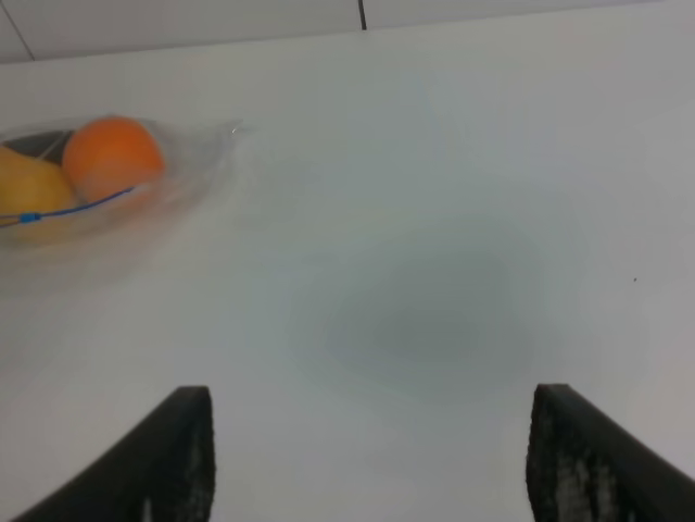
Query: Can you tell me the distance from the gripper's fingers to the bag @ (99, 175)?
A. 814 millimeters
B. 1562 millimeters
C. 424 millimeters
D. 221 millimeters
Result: C.
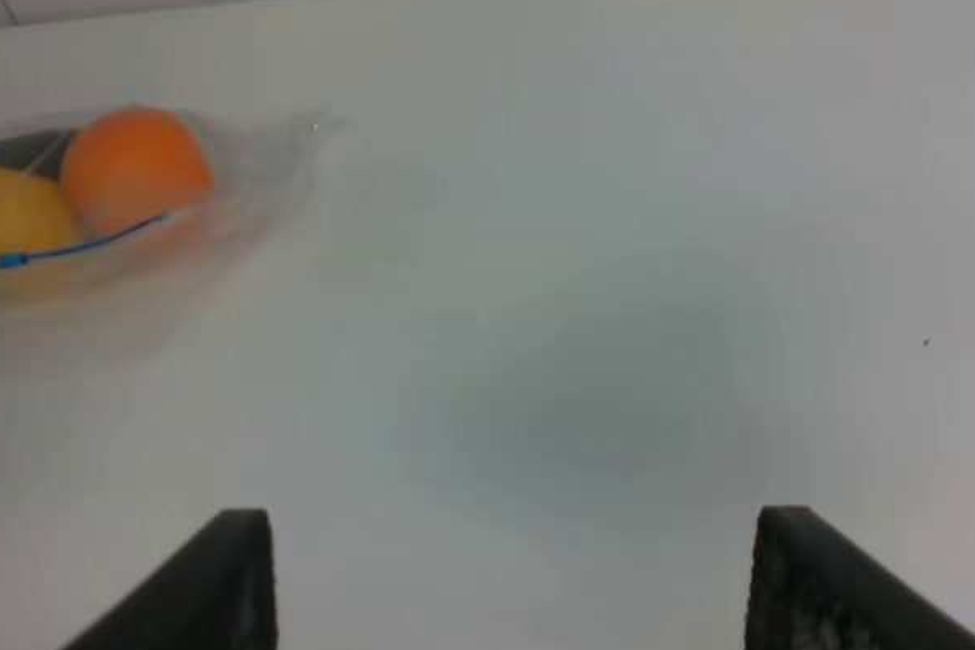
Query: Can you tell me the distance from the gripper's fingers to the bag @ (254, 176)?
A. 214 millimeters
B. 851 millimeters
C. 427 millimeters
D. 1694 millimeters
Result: C.
